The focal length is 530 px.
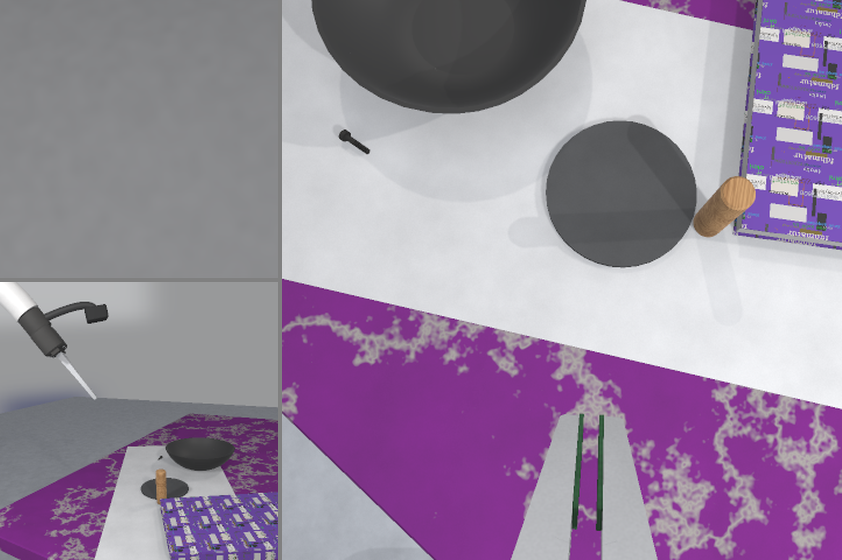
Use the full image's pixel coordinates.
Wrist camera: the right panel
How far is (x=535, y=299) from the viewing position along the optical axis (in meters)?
0.347

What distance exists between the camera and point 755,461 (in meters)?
0.331

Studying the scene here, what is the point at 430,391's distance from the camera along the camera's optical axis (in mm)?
339

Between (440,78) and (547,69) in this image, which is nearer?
(547,69)

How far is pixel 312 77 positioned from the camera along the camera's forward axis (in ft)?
1.218

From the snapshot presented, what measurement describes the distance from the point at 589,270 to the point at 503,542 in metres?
0.175

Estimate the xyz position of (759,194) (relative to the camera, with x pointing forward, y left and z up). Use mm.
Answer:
(339, -127, 55)

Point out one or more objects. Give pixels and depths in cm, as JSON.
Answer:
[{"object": "bowl", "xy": [447, 48], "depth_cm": 37.0}, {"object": "bolt", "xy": [347, 137], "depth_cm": 35.9}, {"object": "cylinder", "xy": [724, 205], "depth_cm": 29.1}, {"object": "coaster", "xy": [620, 194], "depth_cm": 35.3}]

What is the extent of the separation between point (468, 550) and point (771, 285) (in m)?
0.252

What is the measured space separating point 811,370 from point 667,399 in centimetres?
9.6

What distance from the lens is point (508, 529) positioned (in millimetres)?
326

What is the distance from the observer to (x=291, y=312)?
1.139 ft

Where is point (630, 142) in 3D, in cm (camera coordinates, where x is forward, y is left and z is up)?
(35.9, -4.6, 9.2)

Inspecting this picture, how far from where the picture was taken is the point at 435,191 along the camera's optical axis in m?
0.359

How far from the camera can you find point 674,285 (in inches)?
13.70

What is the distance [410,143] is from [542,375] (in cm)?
17.8
